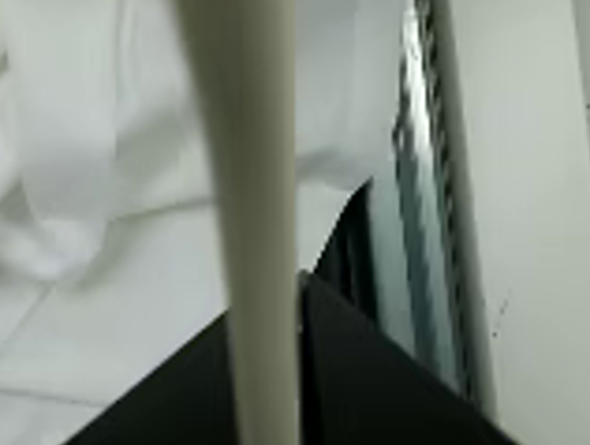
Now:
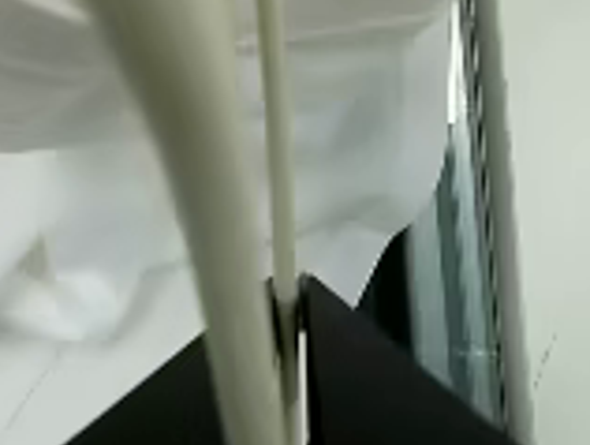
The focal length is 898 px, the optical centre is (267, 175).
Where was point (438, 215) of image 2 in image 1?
[397, 169]
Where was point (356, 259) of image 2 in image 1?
[317, 213]
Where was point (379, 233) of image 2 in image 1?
[337, 189]
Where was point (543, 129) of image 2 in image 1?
[494, 93]
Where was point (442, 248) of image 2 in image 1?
[400, 205]
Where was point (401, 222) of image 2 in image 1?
[360, 177]
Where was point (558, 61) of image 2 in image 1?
[507, 31]
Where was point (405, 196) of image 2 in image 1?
[359, 152]
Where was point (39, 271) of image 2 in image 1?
[19, 215]
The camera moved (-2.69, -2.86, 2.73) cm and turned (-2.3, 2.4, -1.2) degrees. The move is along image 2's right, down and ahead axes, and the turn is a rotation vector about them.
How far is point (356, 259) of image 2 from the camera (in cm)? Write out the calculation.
Match in image 1: (317, 213)
Lens distortion: small
Without the rotation = (317, 213) rotated by (2.3, -2.4, 1.2) degrees = (279, 178)
Parallax in y = 178 - 259 = -81 px
Pixels from centre = 178 - 175 = 3 px
Depth = (focal length * move down - pixels from centre * move ahead) / parallax = (898 * (-2.86) - 3 * 2.73) / (-81) = (-2568.28 - 8.19) / (-81) = -2576.47 / (-81) = 31.8 cm
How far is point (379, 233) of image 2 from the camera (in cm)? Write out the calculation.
Match in image 1: (337, 189)
Lens distortion: small
Without the rotation = (337, 189) rotated by (2.3, -2.4, 1.2) degrees = (299, 154)
Parallax in x = 299 - 379 = -80 px
Pixels from centre = 299 - 267 = 32 px
Depth = (focal length * move right - pixels from centre * move ahead) / parallax = (898 * (-2.69) - 32 * 2.73) / (-80) = (-2415.62 - 87.36) / (-80) = -2502.98 / (-80) = 31.3 cm
